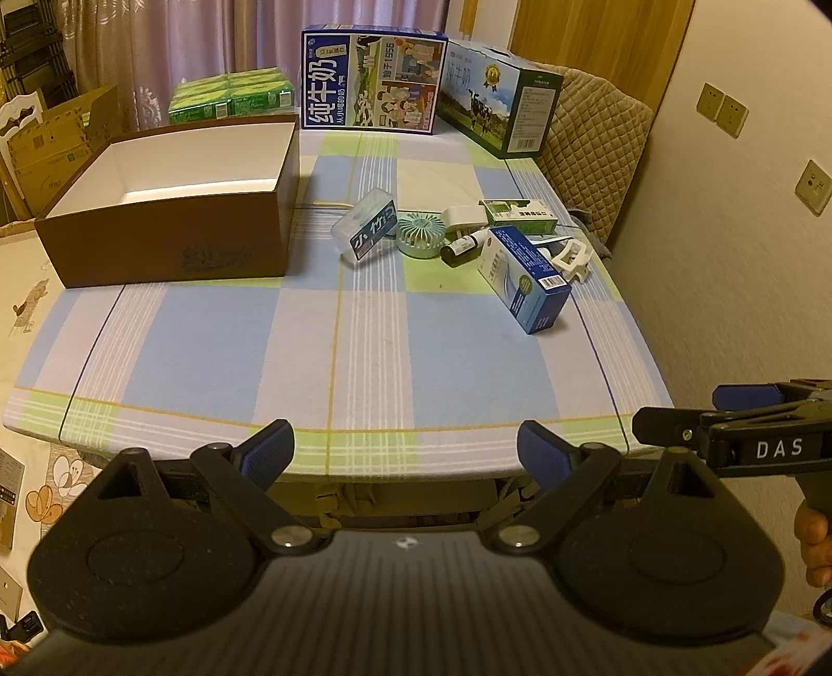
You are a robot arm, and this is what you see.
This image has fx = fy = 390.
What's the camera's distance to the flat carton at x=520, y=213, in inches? Approximately 21.5 in
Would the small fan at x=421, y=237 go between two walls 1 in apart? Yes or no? No
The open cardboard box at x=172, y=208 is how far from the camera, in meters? Approximately 0.343 m
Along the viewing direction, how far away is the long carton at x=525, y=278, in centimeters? Approximately 40.5 cm
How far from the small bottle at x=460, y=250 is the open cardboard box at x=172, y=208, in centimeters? Approximately 34.7 cm
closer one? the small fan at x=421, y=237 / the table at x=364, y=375 The table
